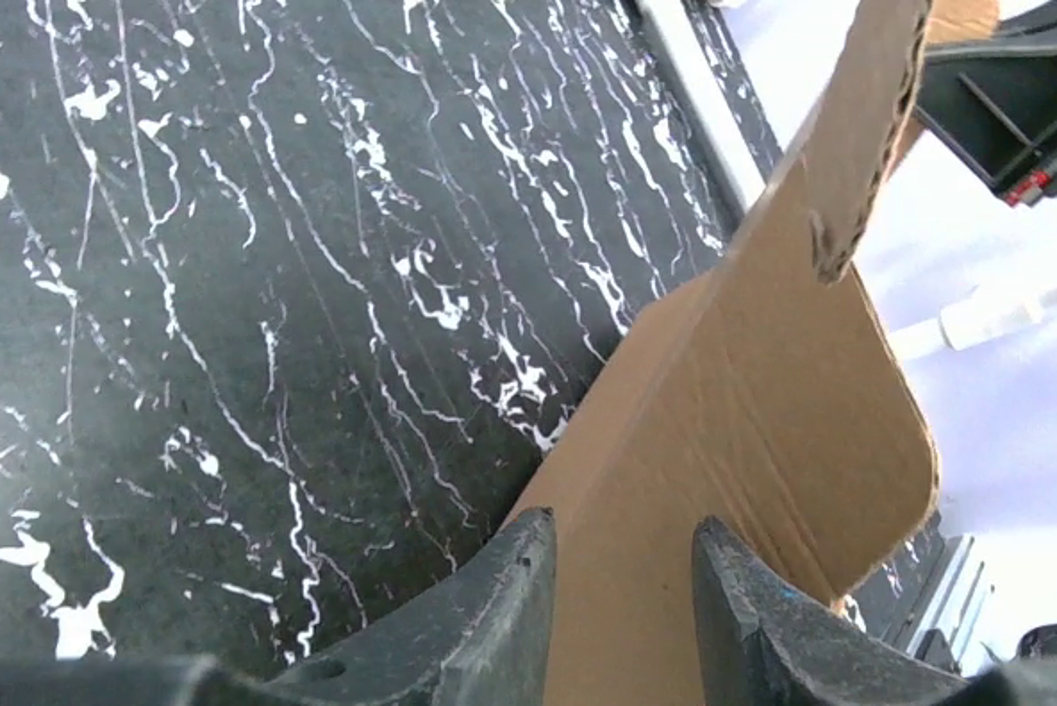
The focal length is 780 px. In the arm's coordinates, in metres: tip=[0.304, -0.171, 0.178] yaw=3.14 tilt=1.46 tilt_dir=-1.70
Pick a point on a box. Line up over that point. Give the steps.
Box: at (749, 420)
Spot straight below the gripper: (237, 659)
Gap right in the image ≈ 0.014 m
Gap up in the image ≈ 0.021 m
Image right, in the arm's axes = (cos(yaw), sin(yaw)) = (cos(3.14), sin(3.14)) = (-1.000, 0.002)
Image up, in the arm's axes = (-sin(yaw), cos(yaw)) = (-0.002, -1.000)
Move = gap right * image right + gap up * image up = 0.014 * (-1.000, 0.002) + 0.021 * (-0.002, -1.000) = (-0.014, -0.021) m
Goal = tip + move = (0.304, -0.171) + (-0.014, -0.021) = (0.290, -0.192) m
Length of the move = sqrt((-0.014)^2 + (-0.021)^2) = 0.025 m
Lined up before the move (within 0.02 m)? 0.025 >= 0.02, so no
